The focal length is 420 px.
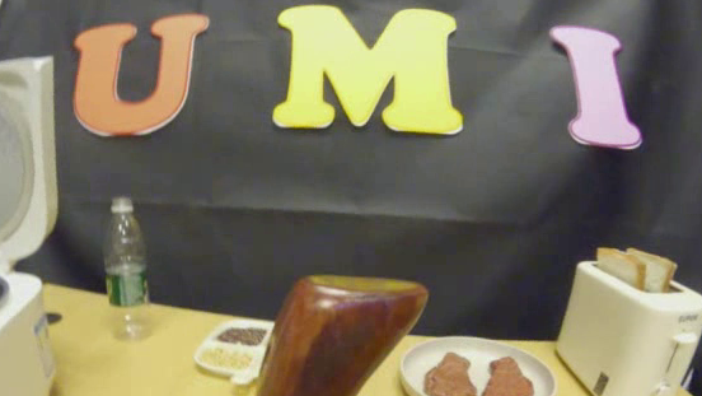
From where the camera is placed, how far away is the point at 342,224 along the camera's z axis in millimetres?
745

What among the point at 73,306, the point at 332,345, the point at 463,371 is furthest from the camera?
the point at 73,306

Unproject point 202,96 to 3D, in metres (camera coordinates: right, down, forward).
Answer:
(-0.275, -0.231, 0.732)

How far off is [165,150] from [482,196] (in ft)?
1.991

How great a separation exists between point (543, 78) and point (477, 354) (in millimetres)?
598

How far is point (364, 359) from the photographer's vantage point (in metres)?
0.077

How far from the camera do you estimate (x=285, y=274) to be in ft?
2.433

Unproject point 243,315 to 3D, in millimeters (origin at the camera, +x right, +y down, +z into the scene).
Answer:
(-204, 255, 737)

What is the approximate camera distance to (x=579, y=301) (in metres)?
0.512

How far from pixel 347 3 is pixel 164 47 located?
1.253ft

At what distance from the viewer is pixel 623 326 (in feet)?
1.264

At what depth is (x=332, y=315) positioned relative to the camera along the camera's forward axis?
0.246ft

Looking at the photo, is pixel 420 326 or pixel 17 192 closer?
pixel 17 192

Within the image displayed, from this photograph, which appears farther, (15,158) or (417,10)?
(417,10)

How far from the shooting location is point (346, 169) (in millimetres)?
745

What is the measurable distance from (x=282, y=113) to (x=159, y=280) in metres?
0.442

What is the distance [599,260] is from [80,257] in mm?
966

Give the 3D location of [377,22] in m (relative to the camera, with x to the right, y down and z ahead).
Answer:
(0.066, -0.400, 0.753)

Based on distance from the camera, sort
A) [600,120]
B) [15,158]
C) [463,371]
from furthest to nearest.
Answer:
[600,120]
[463,371]
[15,158]

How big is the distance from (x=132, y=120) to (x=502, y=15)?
0.796m

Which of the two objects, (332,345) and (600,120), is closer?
(332,345)

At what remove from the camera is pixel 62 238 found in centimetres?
72.7

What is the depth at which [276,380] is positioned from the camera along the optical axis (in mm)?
77
